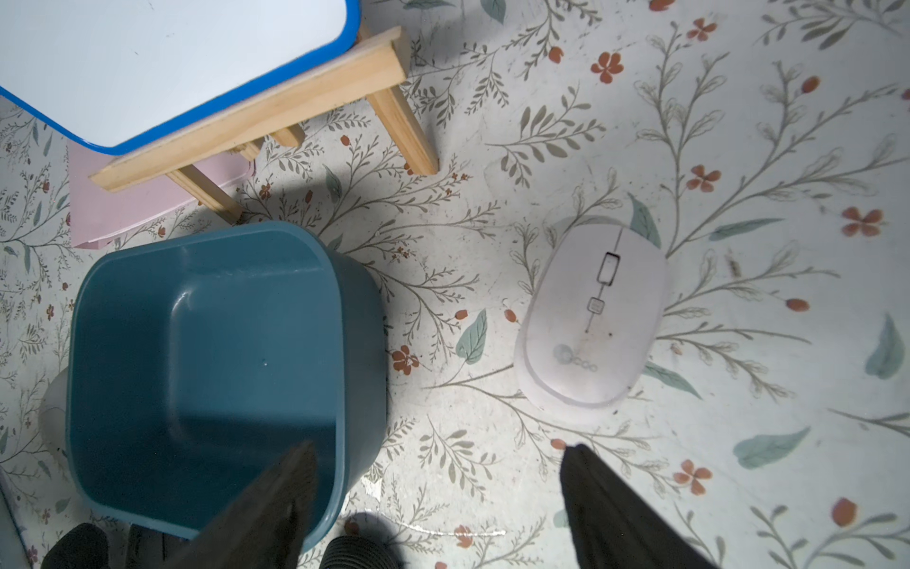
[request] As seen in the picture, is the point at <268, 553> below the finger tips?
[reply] Yes.
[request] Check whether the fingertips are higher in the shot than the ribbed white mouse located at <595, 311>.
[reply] No.
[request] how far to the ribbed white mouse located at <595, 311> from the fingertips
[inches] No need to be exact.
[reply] Something like 4 in.
